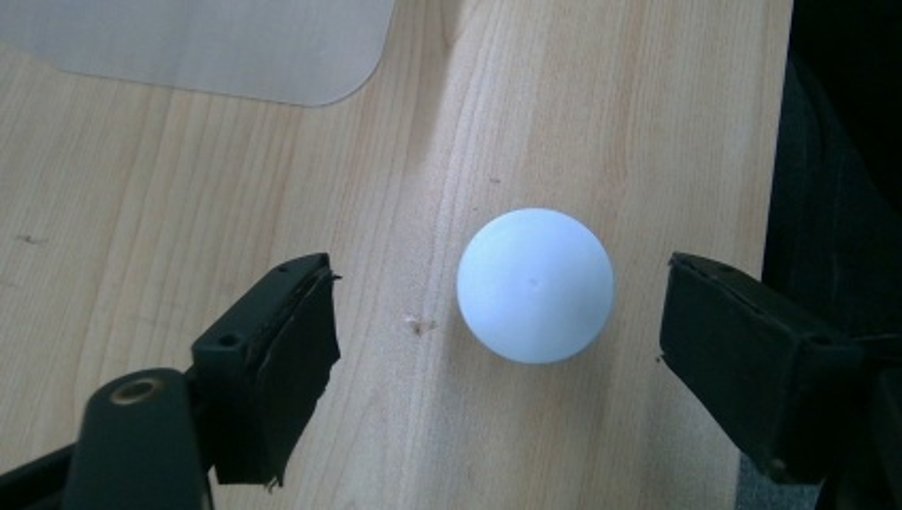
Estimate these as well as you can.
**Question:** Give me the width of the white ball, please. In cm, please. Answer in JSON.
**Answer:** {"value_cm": 4.1}

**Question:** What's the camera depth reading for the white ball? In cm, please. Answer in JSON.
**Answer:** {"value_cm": 12.2}

